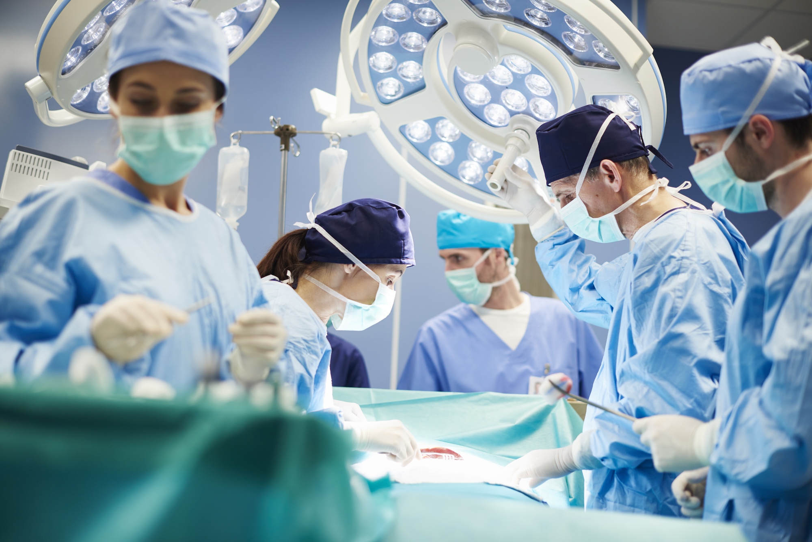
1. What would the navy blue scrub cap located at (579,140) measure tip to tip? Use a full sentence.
The longest visible dimension of the navy blue scrub cap located at (579,140) is 0.25 m.
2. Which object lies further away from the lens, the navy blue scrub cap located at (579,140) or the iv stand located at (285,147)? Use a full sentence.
Comparing the iv stand located at (285,147) and the navy blue scrub cap located at (579,140), the more distant object is the iv stand.
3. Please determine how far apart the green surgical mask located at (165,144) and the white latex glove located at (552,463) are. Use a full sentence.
From the green surgical mask located at (165,144) to the white latex glove located at (552,463) it is 0.93 m.
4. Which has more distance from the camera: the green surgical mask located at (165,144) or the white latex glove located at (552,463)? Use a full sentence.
Of the white latex glove located at (552,463) and the green surgical mask located at (165,144), the one with the larger depth is the white latex glove.
